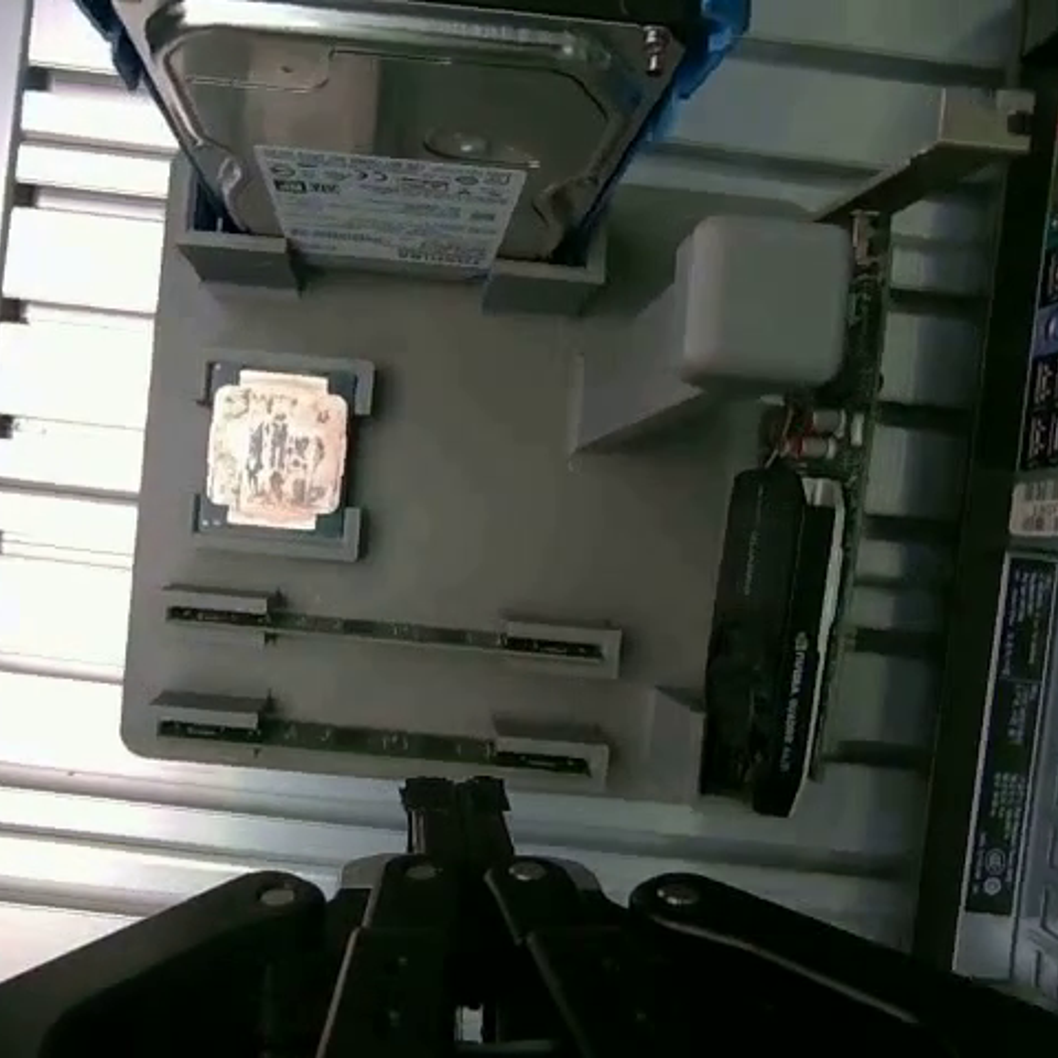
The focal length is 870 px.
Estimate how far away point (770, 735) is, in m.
0.223
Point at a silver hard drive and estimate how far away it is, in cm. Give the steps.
Position in the image: (435, 133)
Edges: (177, 135), (640, 135)
Size in pixels = 640 - 177 = 463 px
Real size: about 10.2 cm
Depth = focal length * real size / size in pixels = 870 * 10.2 / 463 = 19.2 cm
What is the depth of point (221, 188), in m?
0.227
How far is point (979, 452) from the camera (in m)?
0.284
